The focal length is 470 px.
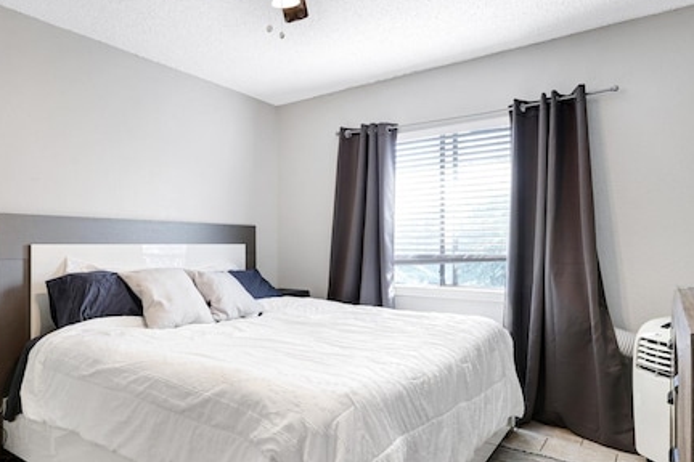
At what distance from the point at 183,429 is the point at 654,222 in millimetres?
2916

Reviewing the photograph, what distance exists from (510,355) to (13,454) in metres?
2.76

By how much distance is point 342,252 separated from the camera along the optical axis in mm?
4083

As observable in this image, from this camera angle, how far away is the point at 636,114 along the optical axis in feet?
10.3

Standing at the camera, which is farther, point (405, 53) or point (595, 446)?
point (405, 53)

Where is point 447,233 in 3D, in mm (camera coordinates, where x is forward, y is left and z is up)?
(3836, -764, -22)

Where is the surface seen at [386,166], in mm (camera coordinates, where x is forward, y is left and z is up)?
(3915, -297, 526)

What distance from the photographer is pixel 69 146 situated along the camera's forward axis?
280 cm

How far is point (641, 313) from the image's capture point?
311cm

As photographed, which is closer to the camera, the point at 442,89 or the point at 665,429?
the point at 665,429

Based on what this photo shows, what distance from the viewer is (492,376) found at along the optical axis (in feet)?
7.97

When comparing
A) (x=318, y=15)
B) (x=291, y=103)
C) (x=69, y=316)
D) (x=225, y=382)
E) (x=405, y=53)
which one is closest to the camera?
(x=225, y=382)

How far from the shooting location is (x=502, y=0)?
2.81 metres

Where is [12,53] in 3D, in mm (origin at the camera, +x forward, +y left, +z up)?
(2523, 1941, 1030)

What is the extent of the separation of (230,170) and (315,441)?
3.14 metres

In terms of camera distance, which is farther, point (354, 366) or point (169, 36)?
point (169, 36)

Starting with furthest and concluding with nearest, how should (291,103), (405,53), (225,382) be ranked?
1. (291,103)
2. (405,53)
3. (225,382)

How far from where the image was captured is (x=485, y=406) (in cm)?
225

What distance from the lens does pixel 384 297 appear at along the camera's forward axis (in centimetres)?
384

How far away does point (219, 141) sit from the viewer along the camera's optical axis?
396 centimetres

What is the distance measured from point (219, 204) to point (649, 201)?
3018 mm

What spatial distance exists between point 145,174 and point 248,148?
1.19 meters

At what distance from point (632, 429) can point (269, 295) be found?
2438 mm
